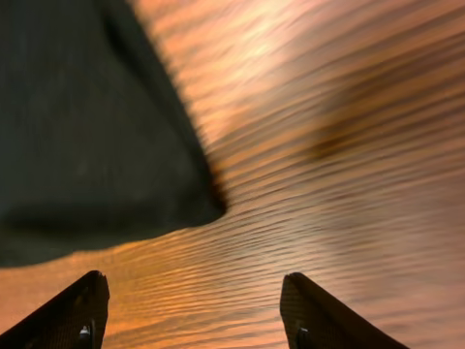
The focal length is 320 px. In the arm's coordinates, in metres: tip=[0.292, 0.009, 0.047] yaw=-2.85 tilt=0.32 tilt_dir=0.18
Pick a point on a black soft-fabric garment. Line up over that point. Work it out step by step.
Black soft-fabric garment: pixel (46, 165)
Going straight down, the gripper lands at: (232, 203)
Error right in the picture ≈ -0.106 m
Error up in the picture ≈ 0.006 m
Picture right, in the arm's axes = (cos(yaw), sin(yaw)) = (cos(-2.85), sin(-2.85)) = (-0.958, -0.287)
Picture up, in the arm's axes = (-sin(yaw), cos(yaw)) = (0.287, -0.958)
Move = error right × picture right + error up × picture up = -0.106 × (-0.958, -0.287) + 0.006 × (0.287, -0.958) = (0.103, 0.025) m
Goal = tip + move = (0.292, 0.009) + (0.103, 0.025) = (0.395, 0.034) m
Length of the move = √(0.103² + 0.025²) = 0.106 m
Lined up before the move (within 0.02 m)? 0.106 ≥ 0.02, so no
